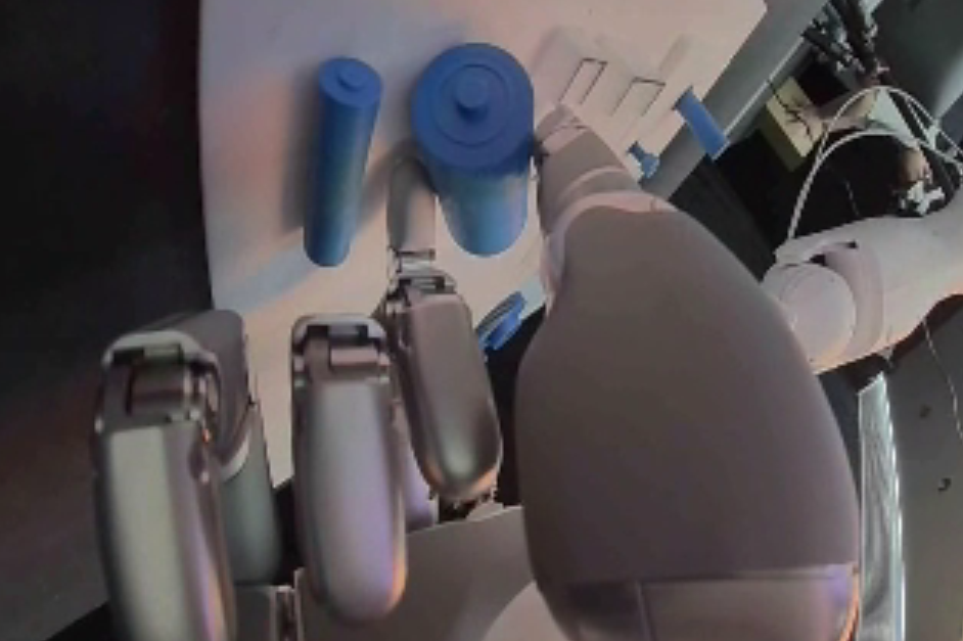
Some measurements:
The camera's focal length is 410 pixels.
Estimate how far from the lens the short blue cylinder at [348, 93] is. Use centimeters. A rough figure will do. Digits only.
8
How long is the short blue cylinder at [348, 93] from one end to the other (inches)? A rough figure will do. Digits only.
2
